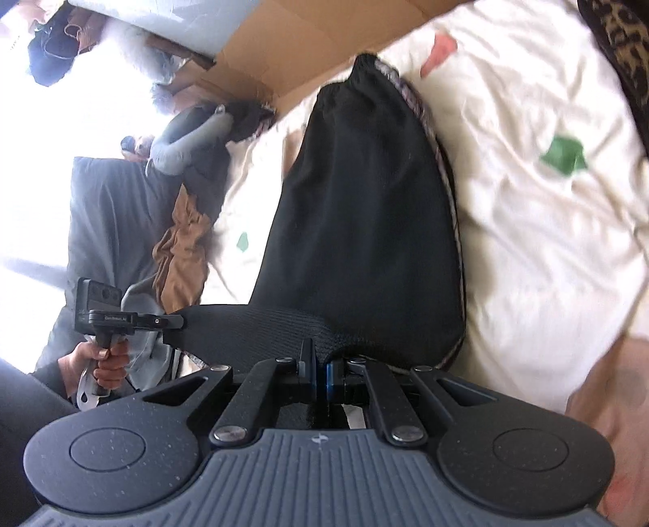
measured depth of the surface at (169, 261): 75.5cm
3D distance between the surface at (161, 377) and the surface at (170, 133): 76.4cm
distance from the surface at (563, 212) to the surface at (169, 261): 83.7cm
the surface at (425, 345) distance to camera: 22.5cm
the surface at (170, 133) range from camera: 84.1cm
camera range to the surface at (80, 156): 76.2cm
